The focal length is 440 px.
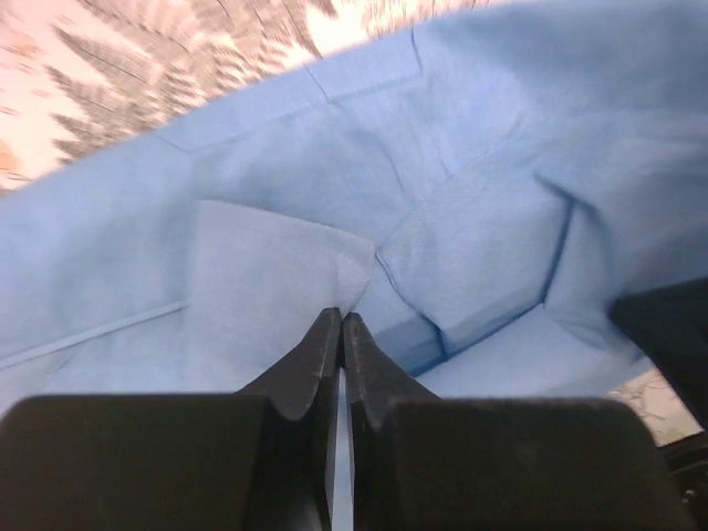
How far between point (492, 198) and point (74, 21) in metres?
0.210

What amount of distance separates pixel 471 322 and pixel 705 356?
0.312ft

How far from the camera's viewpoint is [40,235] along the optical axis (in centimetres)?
19.8

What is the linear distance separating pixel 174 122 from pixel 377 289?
12.7 centimetres

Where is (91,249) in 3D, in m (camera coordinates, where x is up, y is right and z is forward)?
(0.009, -0.119, 0.202)

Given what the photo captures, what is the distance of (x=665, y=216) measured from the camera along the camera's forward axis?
0.687 ft

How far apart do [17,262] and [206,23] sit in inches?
5.56

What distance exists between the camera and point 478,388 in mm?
212

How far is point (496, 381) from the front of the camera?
21.2 centimetres

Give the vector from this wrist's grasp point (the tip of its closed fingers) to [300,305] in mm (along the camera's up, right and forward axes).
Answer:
(1, -20, 60)

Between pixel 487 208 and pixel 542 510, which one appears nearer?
pixel 542 510

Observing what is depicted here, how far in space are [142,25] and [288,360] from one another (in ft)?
0.595

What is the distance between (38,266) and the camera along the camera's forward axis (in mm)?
201

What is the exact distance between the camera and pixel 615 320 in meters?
0.214

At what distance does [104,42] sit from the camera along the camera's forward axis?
0.642 feet

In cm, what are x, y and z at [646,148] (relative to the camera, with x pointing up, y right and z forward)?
(5.8, 14.5, 20.6)

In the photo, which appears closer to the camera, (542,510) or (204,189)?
(542,510)

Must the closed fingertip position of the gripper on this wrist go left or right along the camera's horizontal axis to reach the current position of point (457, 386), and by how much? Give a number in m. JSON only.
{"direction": "right", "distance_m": 0.056}

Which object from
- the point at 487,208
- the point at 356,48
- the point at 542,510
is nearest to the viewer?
the point at 542,510

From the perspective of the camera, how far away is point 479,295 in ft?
0.732

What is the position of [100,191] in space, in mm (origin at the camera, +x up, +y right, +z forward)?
(36, -113, 198)

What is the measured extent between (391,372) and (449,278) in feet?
0.448

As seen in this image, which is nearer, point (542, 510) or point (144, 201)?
point (542, 510)

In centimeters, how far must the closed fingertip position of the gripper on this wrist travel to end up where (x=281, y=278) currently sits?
6.6

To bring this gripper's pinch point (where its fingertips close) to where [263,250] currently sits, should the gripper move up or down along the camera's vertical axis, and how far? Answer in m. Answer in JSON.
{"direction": "up", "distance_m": 0.027}

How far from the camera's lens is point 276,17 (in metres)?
0.198

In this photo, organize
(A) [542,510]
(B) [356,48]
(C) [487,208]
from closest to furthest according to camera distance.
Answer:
(A) [542,510] → (B) [356,48] → (C) [487,208]
